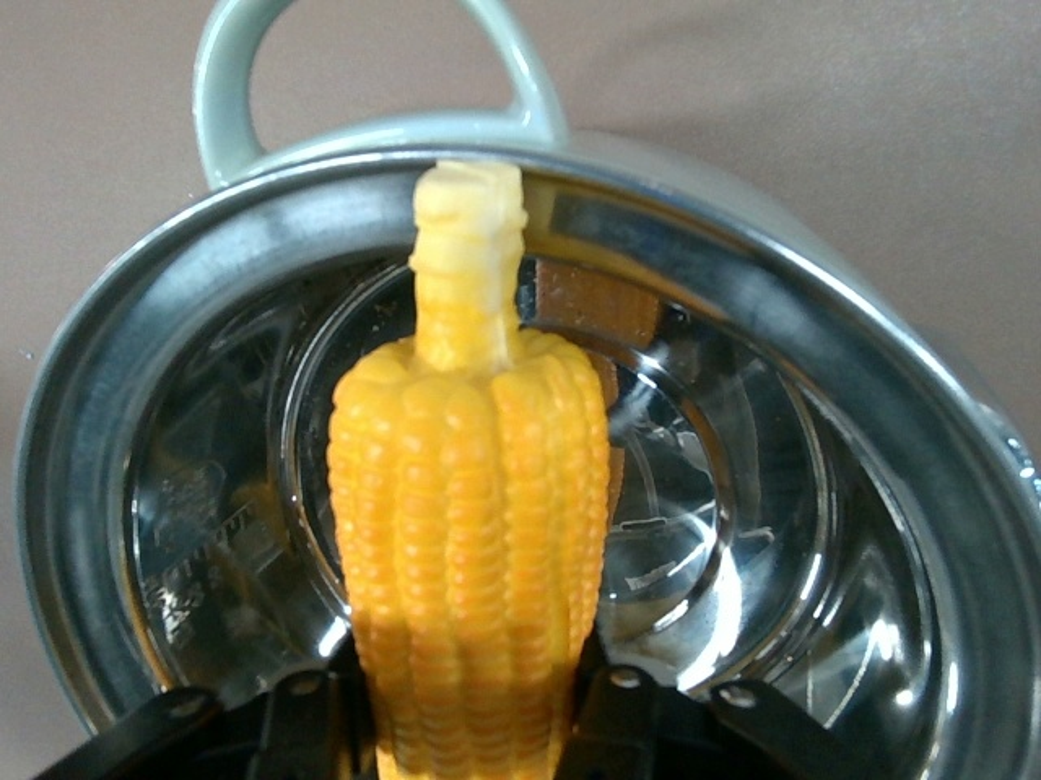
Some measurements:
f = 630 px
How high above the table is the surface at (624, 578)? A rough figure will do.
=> 5 centimetres
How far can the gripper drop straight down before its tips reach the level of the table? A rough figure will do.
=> 11 centimetres
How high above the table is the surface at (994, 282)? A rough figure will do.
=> 0 centimetres
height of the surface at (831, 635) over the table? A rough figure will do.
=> 9 centimetres
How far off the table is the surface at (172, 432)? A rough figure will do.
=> 11 centimetres
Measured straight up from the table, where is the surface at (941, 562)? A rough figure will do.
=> 12 centimetres
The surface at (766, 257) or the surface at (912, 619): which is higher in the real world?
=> The surface at (766, 257)
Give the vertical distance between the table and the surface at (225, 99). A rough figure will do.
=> 12 centimetres
